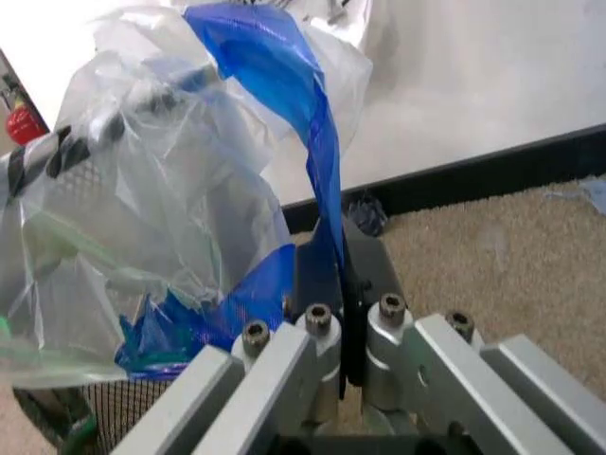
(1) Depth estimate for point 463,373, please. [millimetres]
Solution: Roughly 65mm.
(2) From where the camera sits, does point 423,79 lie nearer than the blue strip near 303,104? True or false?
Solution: False.
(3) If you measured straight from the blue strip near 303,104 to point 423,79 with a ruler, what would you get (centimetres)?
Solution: Roughly 33.7cm.
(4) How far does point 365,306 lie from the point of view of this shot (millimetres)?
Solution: Roughly 96mm.
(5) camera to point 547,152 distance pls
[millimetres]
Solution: Roughly 385mm.
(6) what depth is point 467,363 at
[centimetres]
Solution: Roughly 6.8cm.
